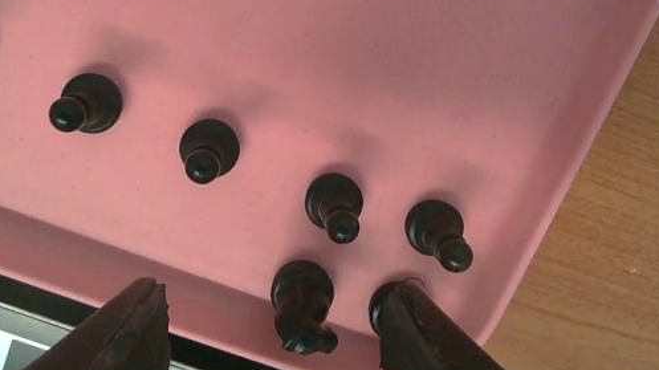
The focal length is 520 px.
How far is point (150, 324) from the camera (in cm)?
8.3
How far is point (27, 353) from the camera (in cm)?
13.8
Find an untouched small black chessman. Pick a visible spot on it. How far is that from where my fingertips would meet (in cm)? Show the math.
Where the fingertips would meet: pixel (279, 310), depth ~ 9.5 cm
Untouched small black chessman: pixel (301, 301), depth ~ 13.6 cm
Forward = object depth - fingertip depth = 13.6 - 9.5 = 4.1 cm
Right of the fingertips ~ 0.6 cm
Down from the fingertips ~ 1.2 cm
Straight-line distance = sqrt(forward**2 + right**2 + down**2) = sqrt(4.1**2 + 0.6**2 + 1.2**2) = 4.3 cm
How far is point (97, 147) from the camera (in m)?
0.141
